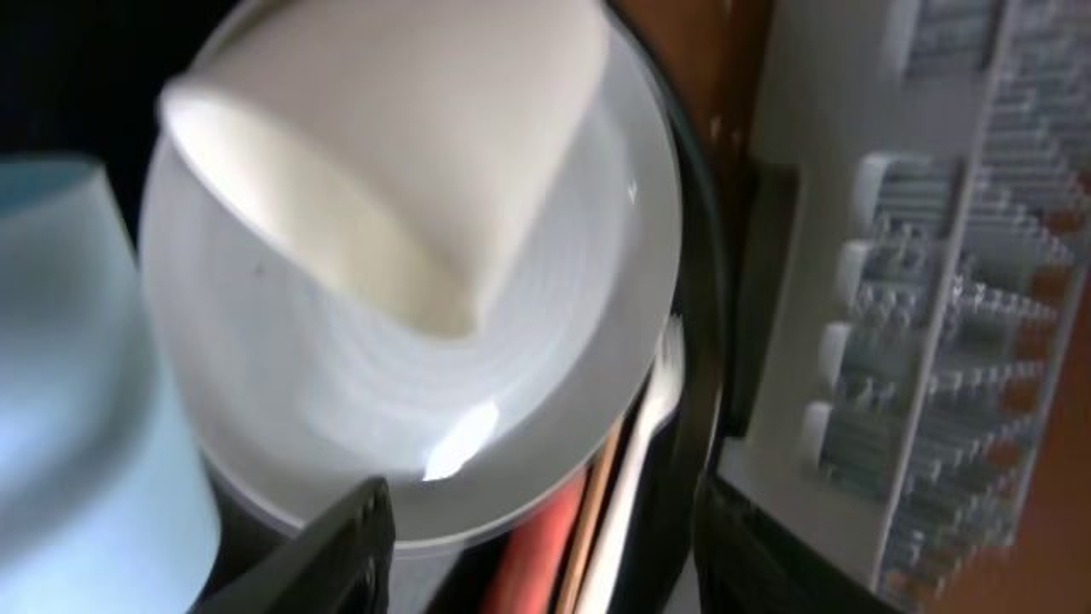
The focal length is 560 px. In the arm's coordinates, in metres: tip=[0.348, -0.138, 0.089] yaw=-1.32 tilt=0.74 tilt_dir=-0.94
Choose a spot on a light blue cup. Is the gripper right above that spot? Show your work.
Light blue cup: at (108, 509)
Spot straight below the gripper: (337, 367)
Gap right in the picture ≈ -0.058 m
Gap up in the picture ≈ 0.000 m
Picture right, in the arm's axes = (cos(yaw), sin(yaw)) = (cos(-1.32), sin(-1.32)) = (0.248, -0.969)
Picture up, in the arm's axes = (-sin(yaw), cos(yaw)) = (0.969, 0.248)
Move = gap right × picture right + gap up × picture up = -0.058 × (0.248, -0.969) + 0.000 × (0.969, 0.248) = (-0.014, 0.056) m
Target = tip + move = (0.348, -0.138) + (-0.014, 0.056) = (0.334, -0.082) m
Distance to move = √((-0.014)² + 0.056²) = 0.058 m
Lined up (within 0.02 m)? 0.058 ≥ 0.02, so no
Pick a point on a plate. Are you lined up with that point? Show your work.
Plate: at (278, 350)
Spot straight below the gripper: (337, 367)
Gap right in the picture ≈ -0.016 m
Gap up in the picture ≈ 0.008 m
Picture right, in the arm's axes = (cos(yaw), sin(yaw)) = (cos(-1.32), sin(-1.32)) = (0.248, -0.969)
Picture up, in the arm's axes = (-sin(yaw), cos(yaw)) = (0.969, 0.248)
Move = gap right × picture right + gap up × picture up = -0.016 × (0.248, -0.969) + 0.008 × (0.969, 0.248) = (0.004, 0.017) m
Target = tip + move = (0.348, -0.138) + (0.004, 0.017) = (0.352, -0.121) m
Distance to move = √(0.004² + 0.017²) = 0.017 m
Lined up (within 0.02 m)? 0.017 < 0.02, so yes
